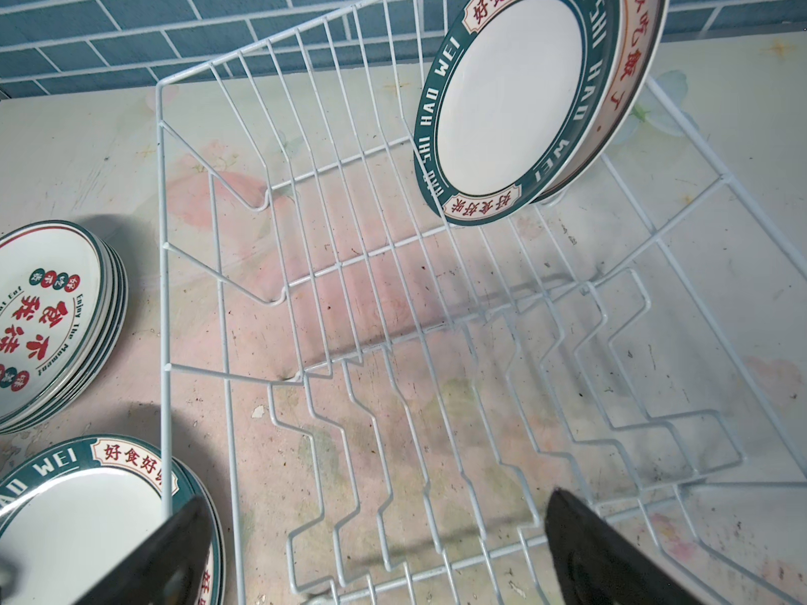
1. Please estimate how far the plate at (519,76) lies ahead of the gripper tips along its pointing axis. I need it in inches. Leave out the unit.
10.0
2. For pointing straight at the plate at (519,76), is the needed shift up or down in the camera frame?
up
3. Quick one: lateral offset from the jaws to the plate at (519,76)? I need it in inches.
4.6 right
4. sideways offset the dish rack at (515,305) vs gripper
I need it in inches.
4.6 right
5. What's the along-axis gap between the gripper tips and the dish rack? I need it in inches. Leave out the unit.
7.4
